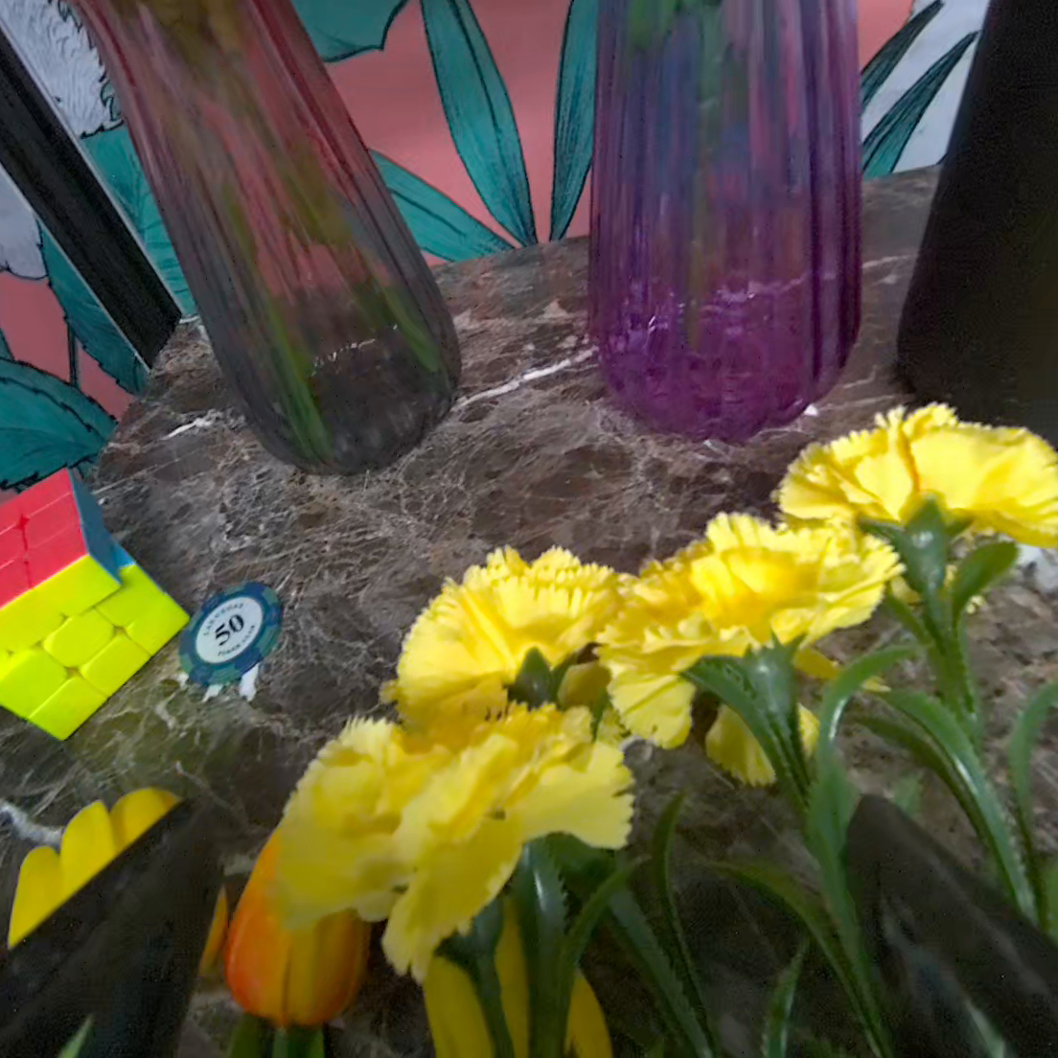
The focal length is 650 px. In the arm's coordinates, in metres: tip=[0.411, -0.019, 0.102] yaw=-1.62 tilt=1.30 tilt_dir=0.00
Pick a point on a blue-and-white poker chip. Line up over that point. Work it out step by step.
Blue-and-white poker chip: at (230, 629)
Going straight down, the gripper lands at: (575, 929)
Gap right in the picture ~ -0.129 m
Gap up in the picture ~ 0.105 m
Picture right, in the arm's axes = (cos(yaw), sin(yaw)) = (cos(-1.62), sin(-1.62)) = (-0.049, -0.999)
Picture up, in the arm's axes = (-sin(yaw), cos(yaw)) = (0.999, -0.049)
Move = gap right * picture right + gap up * picture up = -0.129 * (-0.049, -0.999) + 0.105 * (0.999, -0.049) = (0.111, 0.124) m
New position = tip + move = (0.411, -0.019) + (0.111, 0.124) = (0.522, 0.105) m
Distance to move = sqrt(0.111**2 + 0.124**2) = 0.166 m
Lined up to begin with (within 0.02 m)? 0.166 >= 0.02, so no
